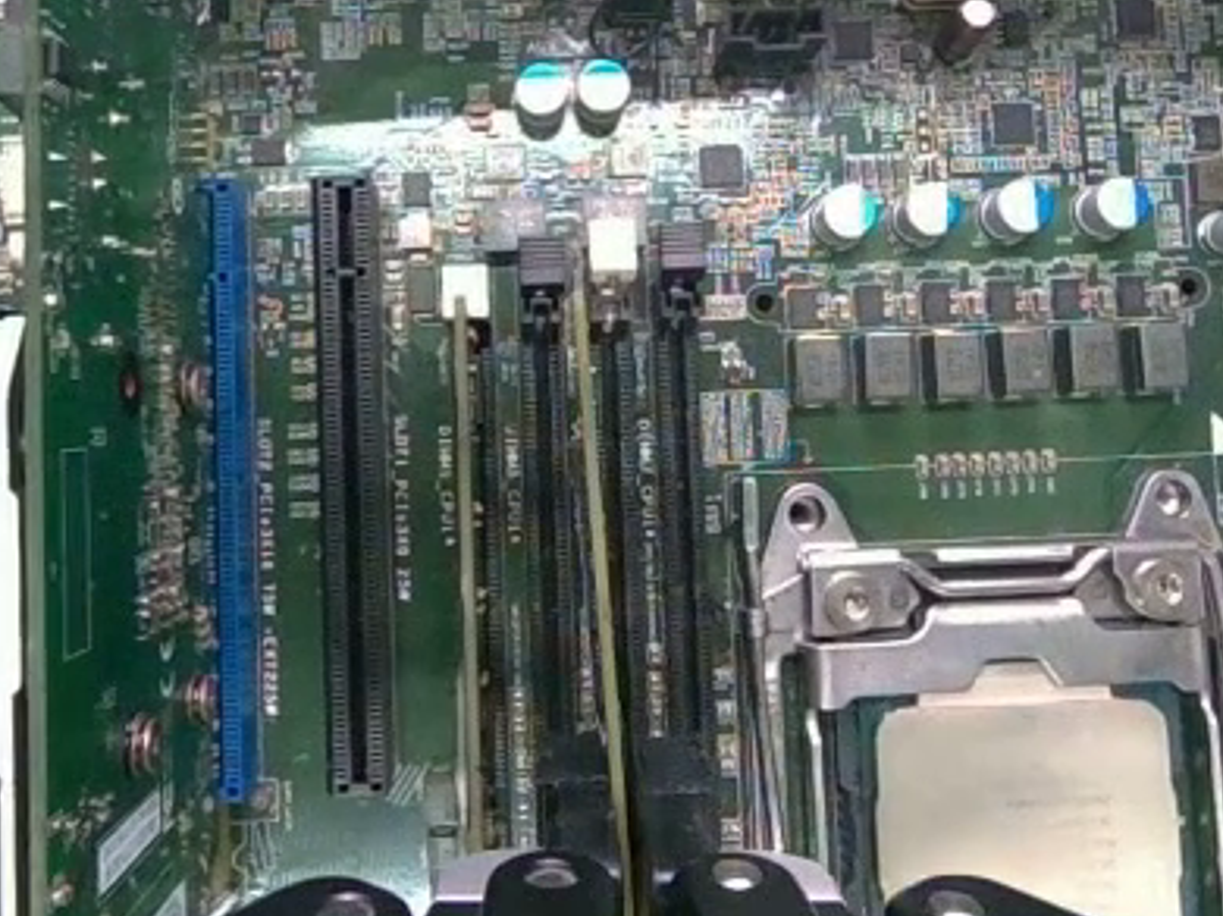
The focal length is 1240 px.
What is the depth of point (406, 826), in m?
0.18
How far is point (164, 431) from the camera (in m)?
0.15
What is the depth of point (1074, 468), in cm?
18.8
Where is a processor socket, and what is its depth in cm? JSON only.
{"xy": [1017, 785], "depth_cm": 17.8}
